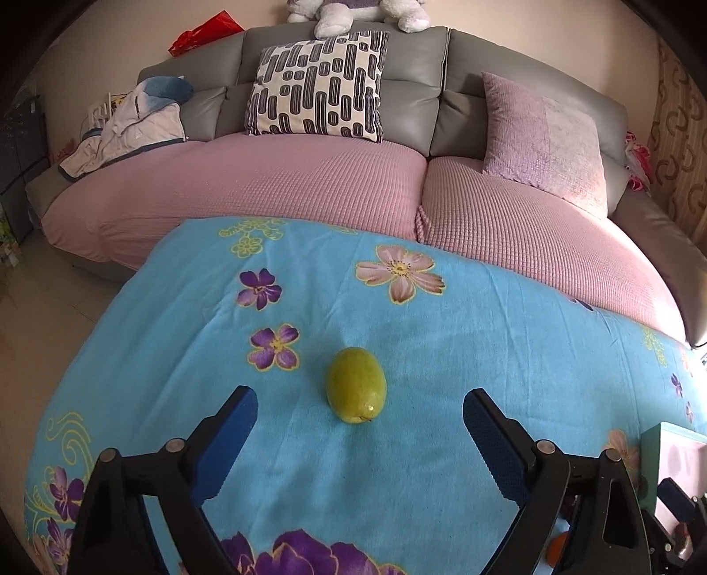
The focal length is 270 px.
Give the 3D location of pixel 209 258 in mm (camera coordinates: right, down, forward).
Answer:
(-157, -57, 251)

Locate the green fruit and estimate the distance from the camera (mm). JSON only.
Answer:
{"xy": [356, 384], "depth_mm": 160}

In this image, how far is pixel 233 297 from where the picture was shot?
0.222 metres

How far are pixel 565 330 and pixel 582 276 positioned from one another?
0.164 m

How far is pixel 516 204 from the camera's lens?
1.389 ft

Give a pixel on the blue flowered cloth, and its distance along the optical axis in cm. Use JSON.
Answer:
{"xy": [464, 354], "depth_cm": 20.9}

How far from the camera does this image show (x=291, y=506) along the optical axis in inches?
5.02

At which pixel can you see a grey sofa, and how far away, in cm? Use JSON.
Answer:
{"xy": [442, 89], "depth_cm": 62.5}

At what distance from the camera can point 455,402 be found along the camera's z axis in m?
0.182

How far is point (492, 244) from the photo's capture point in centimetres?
34.4

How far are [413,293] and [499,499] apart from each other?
0.623 ft

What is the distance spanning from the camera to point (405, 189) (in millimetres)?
462

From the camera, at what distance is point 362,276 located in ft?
0.834

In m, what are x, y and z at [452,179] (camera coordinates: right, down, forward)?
(0.205, -0.289, 0.517)

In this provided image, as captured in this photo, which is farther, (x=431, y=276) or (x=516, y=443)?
(x=431, y=276)

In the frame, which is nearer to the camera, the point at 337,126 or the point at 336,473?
the point at 336,473

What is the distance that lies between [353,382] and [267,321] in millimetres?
94

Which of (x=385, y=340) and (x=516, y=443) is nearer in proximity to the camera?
(x=516, y=443)

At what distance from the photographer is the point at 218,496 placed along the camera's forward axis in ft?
0.399

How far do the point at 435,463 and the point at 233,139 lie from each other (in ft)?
2.706
